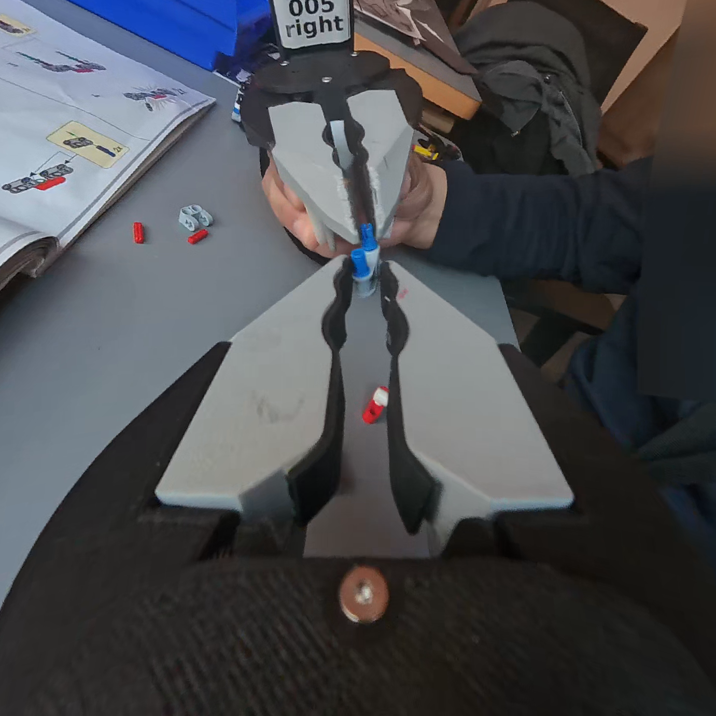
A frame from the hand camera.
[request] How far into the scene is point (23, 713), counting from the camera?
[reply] About 4.7 centimeters from the camera.
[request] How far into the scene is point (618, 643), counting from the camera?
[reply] About 5.0 centimeters from the camera.
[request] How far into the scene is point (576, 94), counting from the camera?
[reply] About 100.7 centimeters from the camera.
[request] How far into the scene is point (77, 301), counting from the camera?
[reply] About 20.3 centimeters from the camera.
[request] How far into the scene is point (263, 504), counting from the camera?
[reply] About 6.9 centimeters from the camera.
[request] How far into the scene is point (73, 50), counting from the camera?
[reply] About 31.9 centimeters from the camera.
